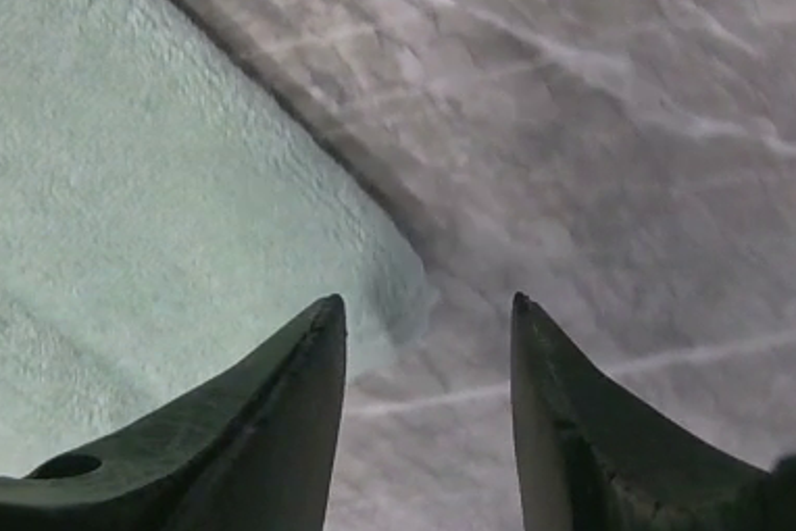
the green towel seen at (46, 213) depth along approach from the fingertips: 3 cm
sideways alignment to the green towel: Left by 8 cm
